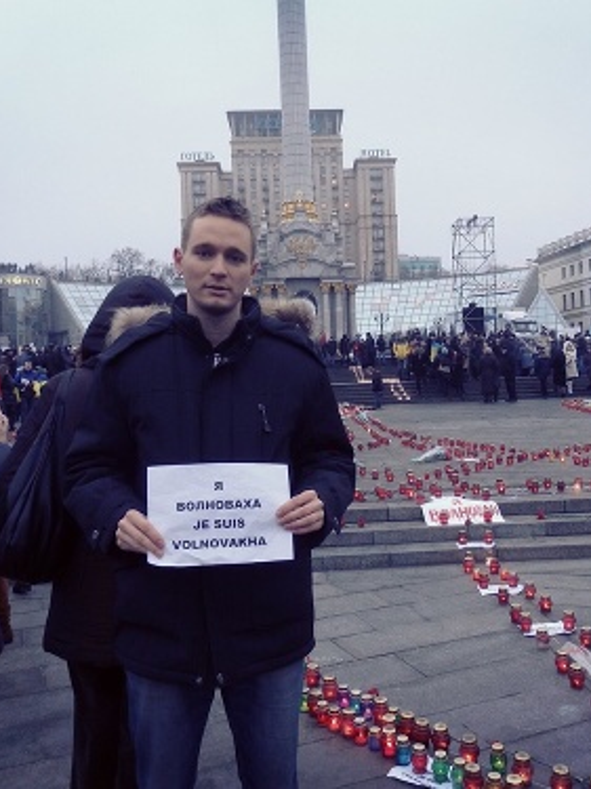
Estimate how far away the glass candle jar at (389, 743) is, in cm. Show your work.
Endpoints: (389, 724), (388, 759)
Actual span ≈ 15.8 cm
Span in the image = √((389 − 388)² + (759 − 724)²) = 35 px
Focal length ≈ 840 px
Depth = focal length × actual span / span in the image = 840 × 15.8 / 35 = 379.2 cm
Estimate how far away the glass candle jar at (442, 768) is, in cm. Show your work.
Endpoints: (440, 750), (440, 783)
Actual span ≈ 13.5 cm
Span in the image = 783 − 750 = 33 px
Depth = focal length × actual span / span in the image = 840 × 13.5 / 33 = 343.6 cm
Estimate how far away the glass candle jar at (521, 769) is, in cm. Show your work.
Endpoints: (529, 754), (525, 788)
Actual span ≈ 13.5 cm
Span in the image = √((529 − 525)² + (788 − 754)²) = 34 px
Depth = focal length × actual span / span in the image = 840 × 13.5 / 34 = 333.5 cm
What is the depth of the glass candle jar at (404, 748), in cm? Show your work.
Endpoints: (404, 734), (403, 766)
Actual span ≈ 13.4 cm
Span in the image = √((404 − 403)² + (766 − 734)²) = 32 px
Depth = focal length × actual span / span in the image = 840 × 13.4 / 32 = 351.8 cm
